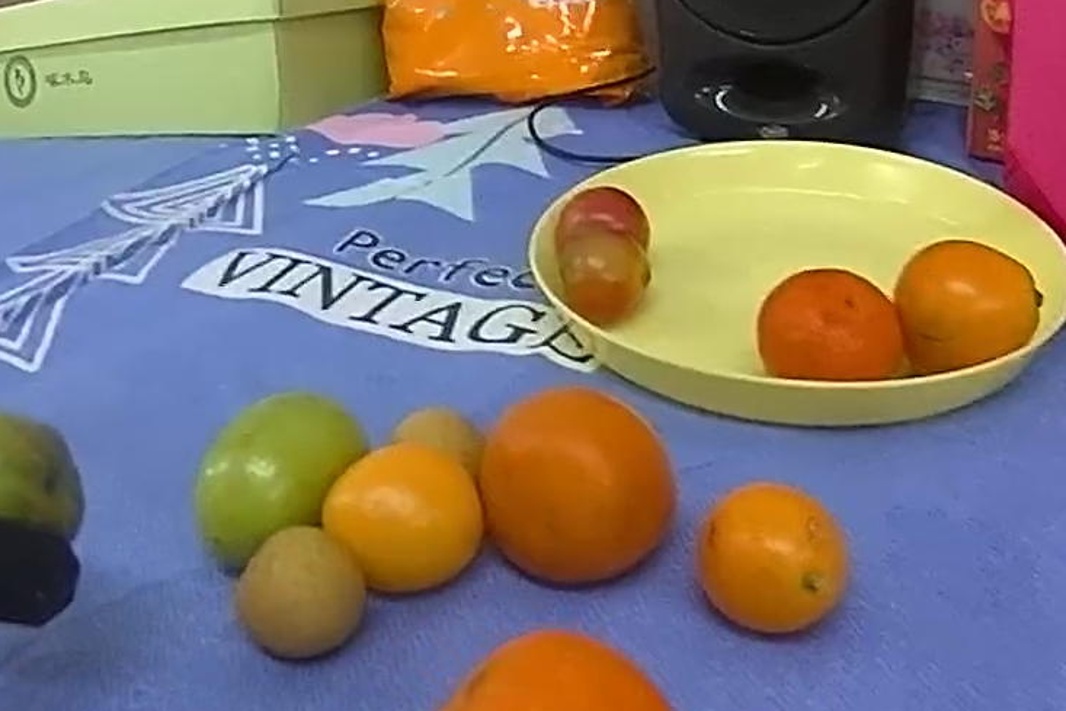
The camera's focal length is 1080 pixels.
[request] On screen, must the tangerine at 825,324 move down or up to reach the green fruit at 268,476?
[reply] Down.
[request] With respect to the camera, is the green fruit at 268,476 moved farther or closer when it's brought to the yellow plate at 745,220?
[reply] Farther.
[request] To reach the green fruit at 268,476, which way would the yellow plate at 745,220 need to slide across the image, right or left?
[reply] Left.
